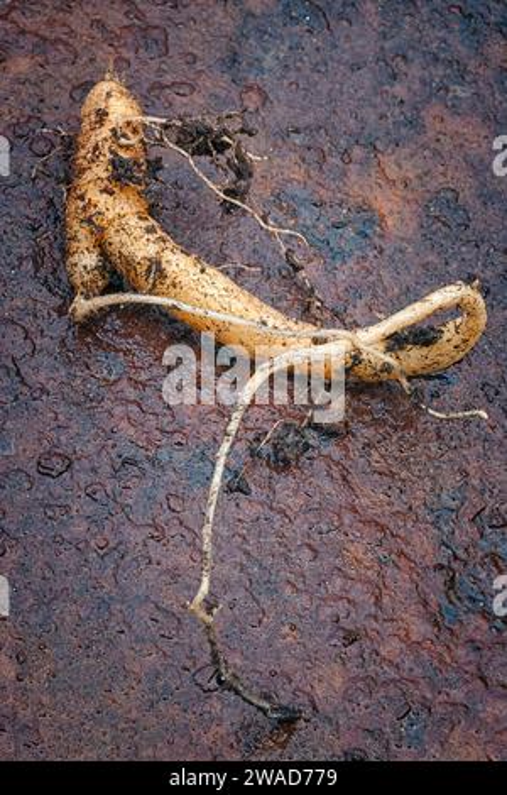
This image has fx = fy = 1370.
Query: Estimate depth: the root near [228, 303]. Reply in plain English.
Result: Estimated at 0.444 m.
